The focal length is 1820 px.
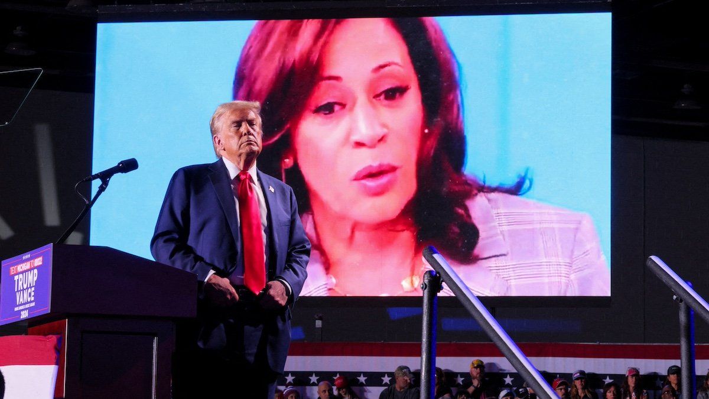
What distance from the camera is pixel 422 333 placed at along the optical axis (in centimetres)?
436

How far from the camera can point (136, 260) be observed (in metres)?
4.65

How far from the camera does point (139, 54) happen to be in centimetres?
1224

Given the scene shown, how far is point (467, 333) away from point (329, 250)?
24.4ft

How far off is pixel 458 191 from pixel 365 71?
1.06 meters

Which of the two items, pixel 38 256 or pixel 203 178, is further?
pixel 203 178

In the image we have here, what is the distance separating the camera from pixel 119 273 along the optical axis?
15.0ft

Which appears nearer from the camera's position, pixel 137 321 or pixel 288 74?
pixel 137 321

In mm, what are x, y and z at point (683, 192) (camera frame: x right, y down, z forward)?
(3777, -81, 20859)

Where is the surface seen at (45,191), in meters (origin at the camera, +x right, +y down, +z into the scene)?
(-3.24, -0.09, 19.08)

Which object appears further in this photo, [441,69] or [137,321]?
[441,69]

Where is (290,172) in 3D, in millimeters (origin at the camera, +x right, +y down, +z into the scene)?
(-427, -183, 12242)

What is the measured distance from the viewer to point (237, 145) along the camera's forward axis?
6094 millimetres

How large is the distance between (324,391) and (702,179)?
9.12 m

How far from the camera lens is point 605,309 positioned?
1994 centimetres

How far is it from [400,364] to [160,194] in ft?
7.72

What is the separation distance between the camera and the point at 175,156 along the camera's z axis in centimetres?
1208

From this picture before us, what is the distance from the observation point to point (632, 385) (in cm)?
1276

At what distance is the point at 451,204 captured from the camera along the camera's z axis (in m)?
11.9

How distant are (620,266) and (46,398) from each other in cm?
1664

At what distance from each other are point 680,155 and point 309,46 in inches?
382

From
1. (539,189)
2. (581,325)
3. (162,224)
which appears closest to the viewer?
(162,224)

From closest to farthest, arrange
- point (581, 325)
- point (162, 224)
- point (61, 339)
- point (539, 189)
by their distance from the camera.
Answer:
1. point (61, 339)
2. point (162, 224)
3. point (539, 189)
4. point (581, 325)
